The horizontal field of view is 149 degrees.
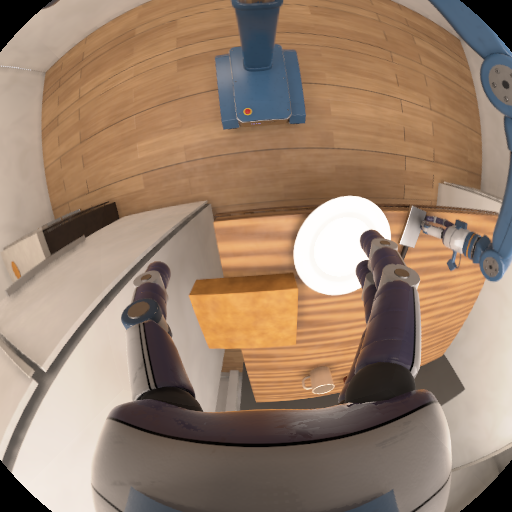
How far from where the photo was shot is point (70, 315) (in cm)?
29.0

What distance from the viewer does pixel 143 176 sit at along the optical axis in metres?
1.32

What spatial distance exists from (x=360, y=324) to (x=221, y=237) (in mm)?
523

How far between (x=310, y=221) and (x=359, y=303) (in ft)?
1.04

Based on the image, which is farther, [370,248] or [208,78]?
[208,78]

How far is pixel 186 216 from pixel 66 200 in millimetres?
1762

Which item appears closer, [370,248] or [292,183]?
[370,248]

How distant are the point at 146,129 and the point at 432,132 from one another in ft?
8.18

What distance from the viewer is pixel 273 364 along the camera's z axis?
2.171ft

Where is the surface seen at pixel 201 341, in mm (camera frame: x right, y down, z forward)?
(-295, 463, 972)

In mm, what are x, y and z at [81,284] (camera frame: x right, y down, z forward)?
(-513, 84, 415)

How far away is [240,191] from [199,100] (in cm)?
78.2

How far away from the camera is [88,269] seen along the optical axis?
1.661 ft

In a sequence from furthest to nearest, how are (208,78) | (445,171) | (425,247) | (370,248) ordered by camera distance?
(445,171) → (208,78) → (425,247) → (370,248)

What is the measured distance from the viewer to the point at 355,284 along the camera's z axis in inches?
18.79

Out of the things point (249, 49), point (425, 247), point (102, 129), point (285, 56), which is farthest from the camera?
point (102, 129)

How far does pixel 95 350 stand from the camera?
29.9 centimetres

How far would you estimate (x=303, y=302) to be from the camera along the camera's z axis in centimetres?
52.4

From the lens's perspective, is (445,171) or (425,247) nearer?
(425,247)

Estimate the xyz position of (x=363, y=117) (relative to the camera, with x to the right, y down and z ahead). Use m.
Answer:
(0.821, -1.058, 1.087)

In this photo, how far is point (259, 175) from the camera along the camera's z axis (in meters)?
1.34

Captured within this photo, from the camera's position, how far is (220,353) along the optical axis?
4.230 feet

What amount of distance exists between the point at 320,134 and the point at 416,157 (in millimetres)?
946
